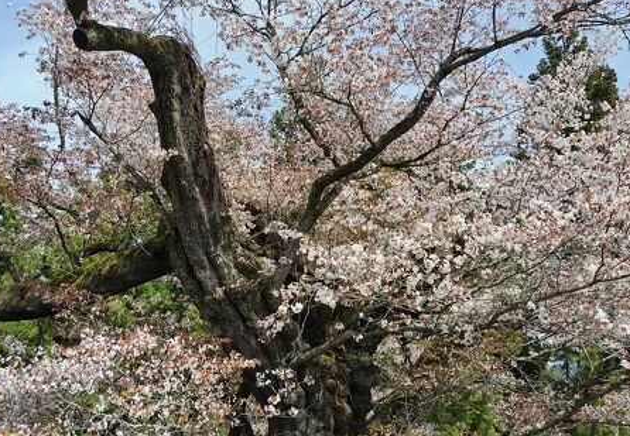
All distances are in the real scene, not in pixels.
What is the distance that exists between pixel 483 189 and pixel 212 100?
4109mm

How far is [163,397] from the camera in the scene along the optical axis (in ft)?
16.4

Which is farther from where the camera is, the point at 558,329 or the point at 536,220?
the point at 558,329

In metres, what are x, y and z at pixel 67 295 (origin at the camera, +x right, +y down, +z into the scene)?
(-2.64, 0.83, 6.08)

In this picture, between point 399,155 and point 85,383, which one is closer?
point 85,383

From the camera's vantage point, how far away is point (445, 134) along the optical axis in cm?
712

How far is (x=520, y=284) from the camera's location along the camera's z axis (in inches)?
205

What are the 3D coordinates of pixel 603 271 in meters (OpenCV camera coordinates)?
(2.25, 0.42, 4.68)

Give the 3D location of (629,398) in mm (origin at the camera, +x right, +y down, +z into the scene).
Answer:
(3673, 2122, 6984)

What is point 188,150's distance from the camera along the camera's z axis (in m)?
5.27

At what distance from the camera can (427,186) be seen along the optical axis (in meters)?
7.16

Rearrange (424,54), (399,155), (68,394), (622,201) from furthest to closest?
(399,155) → (424,54) → (68,394) → (622,201)

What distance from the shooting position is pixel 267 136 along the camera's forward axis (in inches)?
329

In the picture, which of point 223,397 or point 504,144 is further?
point 504,144

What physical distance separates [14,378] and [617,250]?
5.36 m

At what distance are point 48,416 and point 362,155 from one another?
379 cm

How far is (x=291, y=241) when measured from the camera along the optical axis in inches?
215

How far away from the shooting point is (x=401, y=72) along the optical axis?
22.1 feet

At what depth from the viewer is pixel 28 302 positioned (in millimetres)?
6494

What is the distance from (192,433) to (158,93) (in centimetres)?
308

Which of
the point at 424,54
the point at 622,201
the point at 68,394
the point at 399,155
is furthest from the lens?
the point at 399,155

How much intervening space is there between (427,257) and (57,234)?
221 inches

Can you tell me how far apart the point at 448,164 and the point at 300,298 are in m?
2.65
